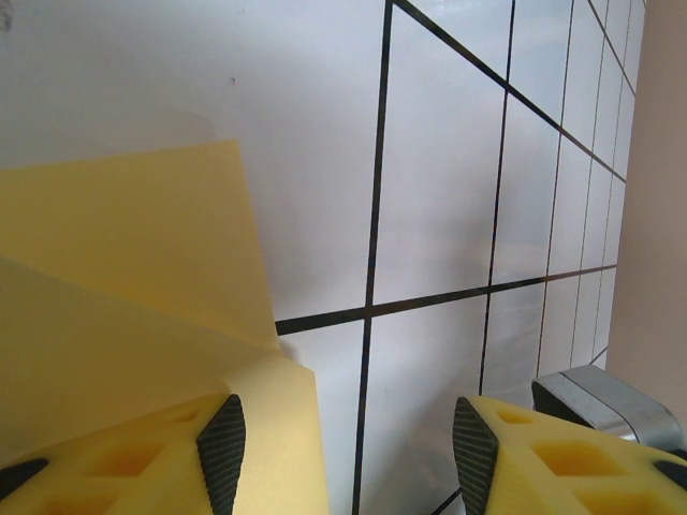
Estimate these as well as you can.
Point (x=631, y=413) has a depth from the camera of 12.2 centimetres.
Seen from the camera, point (x=348, y=232) lies at a depth of 12.7 centimetres.
Measured from the camera, point (x=110, y=384) is 7.7 centimetres away.
The range offset of point (x=388, y=339) beyond point (x=217, y=469) is 6.6 centimetres.
